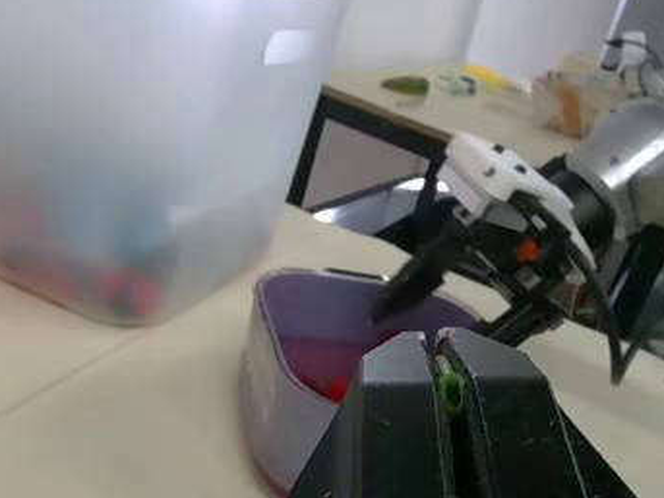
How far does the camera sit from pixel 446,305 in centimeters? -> 46.8 cm
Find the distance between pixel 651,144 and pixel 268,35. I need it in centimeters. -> 23.2 cm
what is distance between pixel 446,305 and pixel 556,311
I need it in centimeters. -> 8.4 cm
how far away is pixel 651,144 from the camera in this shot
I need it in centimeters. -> 40.4 cm
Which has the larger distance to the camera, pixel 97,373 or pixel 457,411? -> Pixel 97,373
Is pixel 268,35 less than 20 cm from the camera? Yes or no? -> No
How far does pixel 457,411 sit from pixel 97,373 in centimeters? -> 40.8 cm
